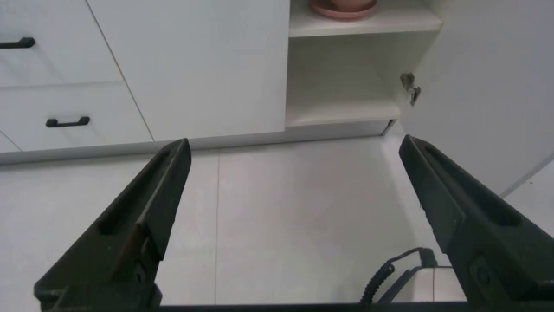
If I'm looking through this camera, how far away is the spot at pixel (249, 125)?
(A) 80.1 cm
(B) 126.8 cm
A

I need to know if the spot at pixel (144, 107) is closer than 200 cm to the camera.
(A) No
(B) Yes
B

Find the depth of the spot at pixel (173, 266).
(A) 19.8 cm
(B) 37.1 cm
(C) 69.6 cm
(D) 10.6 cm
C

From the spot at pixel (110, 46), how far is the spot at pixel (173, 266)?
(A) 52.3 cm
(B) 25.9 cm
A

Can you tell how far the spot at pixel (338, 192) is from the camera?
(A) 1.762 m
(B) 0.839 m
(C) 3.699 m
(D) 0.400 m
B

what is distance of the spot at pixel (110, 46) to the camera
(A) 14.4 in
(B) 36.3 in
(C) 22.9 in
C

